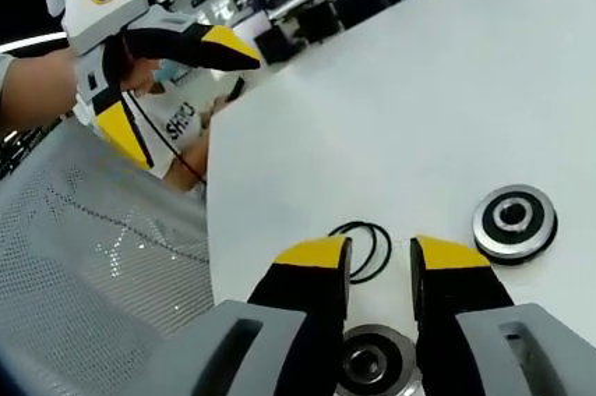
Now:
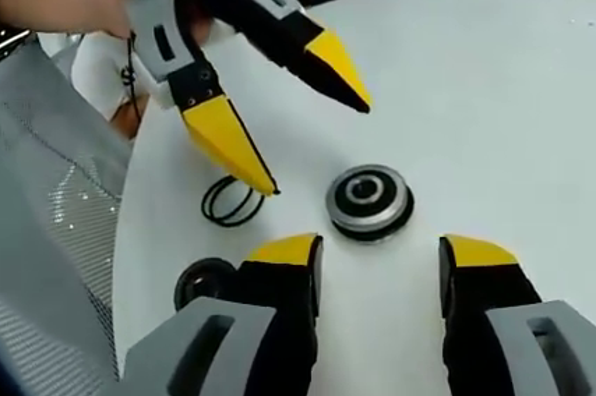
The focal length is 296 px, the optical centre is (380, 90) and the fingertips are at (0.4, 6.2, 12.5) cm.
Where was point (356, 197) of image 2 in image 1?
[504, 222]
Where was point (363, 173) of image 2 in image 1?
[502, 197]
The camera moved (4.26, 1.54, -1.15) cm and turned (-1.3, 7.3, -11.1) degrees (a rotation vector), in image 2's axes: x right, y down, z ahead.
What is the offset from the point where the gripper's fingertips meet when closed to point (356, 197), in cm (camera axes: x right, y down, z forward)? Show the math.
In image 1: (504, 222)
Lens distortion: too large to triangulate
Estimated depth: about 13.7 cm
Right of the camera: about -1.2 cm
Down from the camera: about 5.2 cm
Offset = (right, down, depth) - fingertips = (-1.2, 5.2, 13.7) - (0.4, 6.2, 12.5) = (-1.6, -1.0, 1.2) cm
If I closed now, would that point be between the fingertips? maybe
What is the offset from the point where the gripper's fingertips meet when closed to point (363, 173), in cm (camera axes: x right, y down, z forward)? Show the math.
In image 1: (502, 197)
Lens distortion: too large to triangulate
Estimated depth: about 15.2 cm
Right of the camera = (x - centre x) * depth / focal length = (363 - 380) * 15.2 / 296 = -0.9 cm
Down from the camera = (y - centre y) * depth / focal length = (173 - 90) * 15.2 / 296 = 4.3 cm
Offset = (right, down, depth) - fingertips = (-0.9, 4.3, 15.2) - (0.4, 6.2, 12.5) = (-1.3, -1.9, 2.7) cm
If I closed now, would that point be between the fingertips? no
